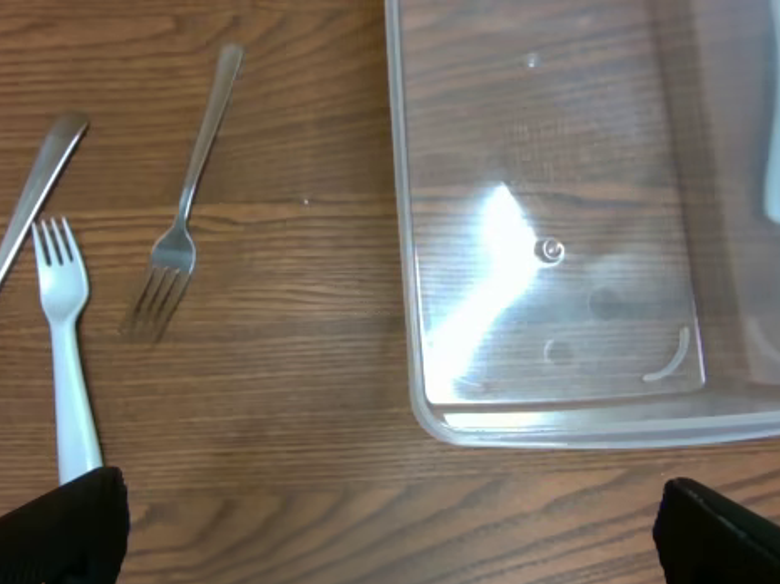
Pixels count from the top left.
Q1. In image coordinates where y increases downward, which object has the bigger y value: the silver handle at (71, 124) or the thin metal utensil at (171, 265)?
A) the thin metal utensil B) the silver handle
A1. A) the thin metal utensil

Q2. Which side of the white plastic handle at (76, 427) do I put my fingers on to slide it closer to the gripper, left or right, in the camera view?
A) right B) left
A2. B) left

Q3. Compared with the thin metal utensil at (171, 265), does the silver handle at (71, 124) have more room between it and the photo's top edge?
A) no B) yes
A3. A) no

